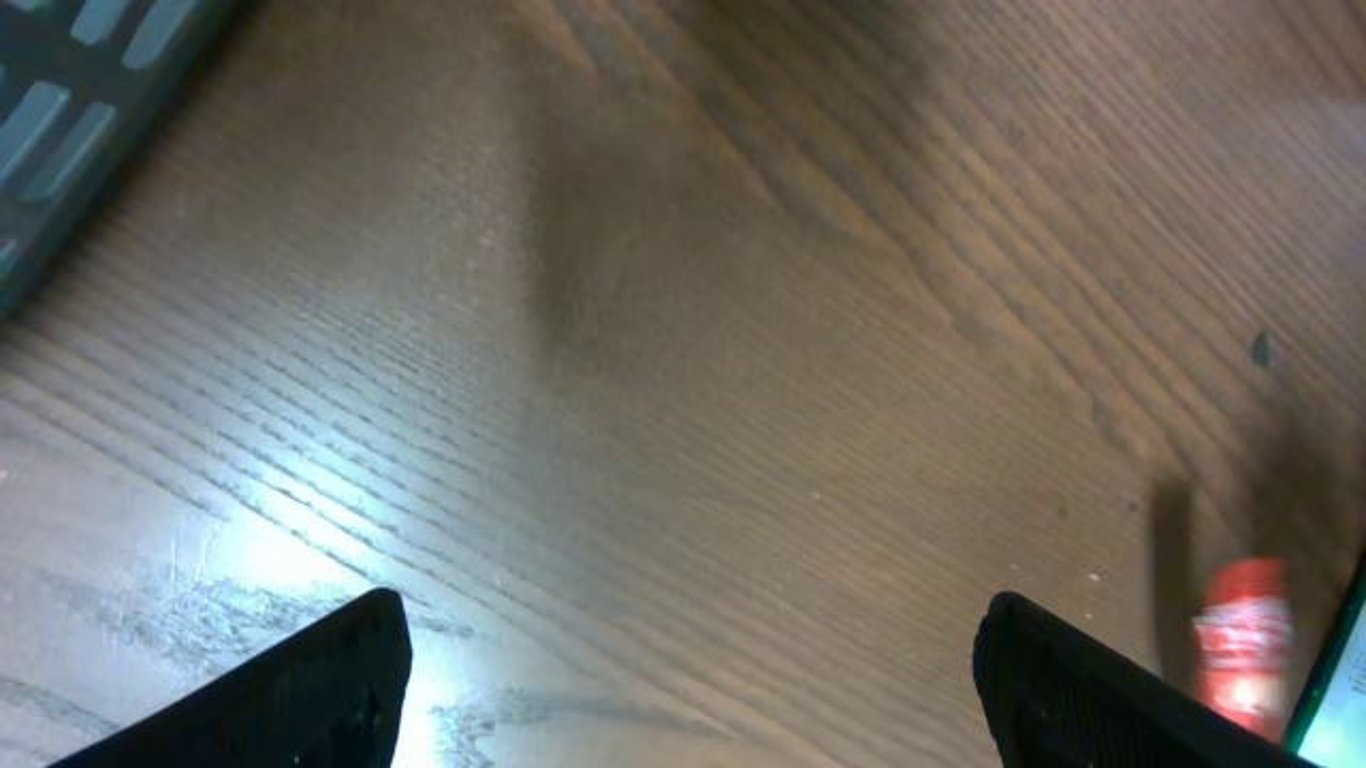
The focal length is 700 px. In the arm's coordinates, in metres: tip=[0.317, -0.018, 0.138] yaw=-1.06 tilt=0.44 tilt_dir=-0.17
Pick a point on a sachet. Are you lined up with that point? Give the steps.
Sachet: at (1243, 638)
Going straight down, the gripper lands at: (561, 433)
Gap right in the picture ≈ 0.330 m
Gap up in the picture ≈ -0.115 m
Picture right, in the arm's axes = (cos(yaw), sin(yaw)) = (cos(-1.06), sin(-1.06)) = (0.489, -0.872)
Picture up, in the arm's axes = (-sin(yaw), cos(yaw)) = (0.872, 0.489)
Move = gap right × picture right + gap up × picture up = 0.330 × (0.489, -0.872) + (-0.115) × (0.872, 0.489) = (0.061, -0.344) m
Target = tip + move = (0.317, -0.018) + (0.061, -0.344) = (0.378, -0.362) m
Distance to move = √(0.061² + (-0.344)²) = 0.349 m
Lined up (within 0.02 m)? 0.349 ≥ 0.02, so no
